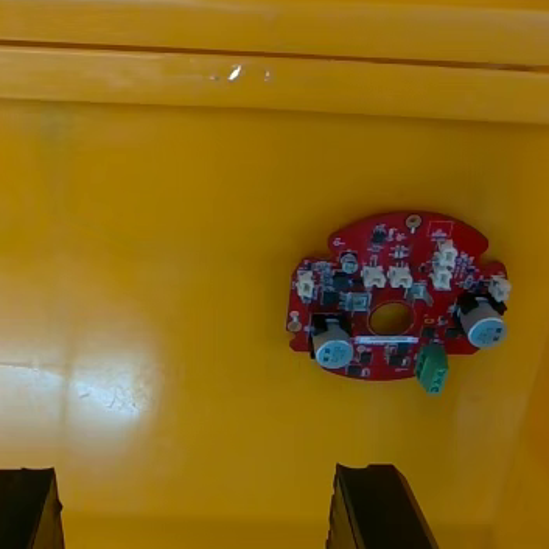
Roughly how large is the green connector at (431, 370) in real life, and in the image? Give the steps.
Physical size ≈ 2.2 cm
Edges: (431, 344), (431, 394)
Size in pixels = 394 − 344 = 50 px
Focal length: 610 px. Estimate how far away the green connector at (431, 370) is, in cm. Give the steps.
Depth = focal length × physical size ÷ size in pixels = 610 × 2.2 ÷ 50 = 26.8 cm
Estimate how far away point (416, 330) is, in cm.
27.0
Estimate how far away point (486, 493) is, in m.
0.314
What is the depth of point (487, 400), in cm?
29.2
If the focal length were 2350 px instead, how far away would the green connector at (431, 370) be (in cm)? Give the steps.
Depth = focal length × physical size ÷ size in pixels = 2350 × 2.2 ÷ 50 = 103.4 cm
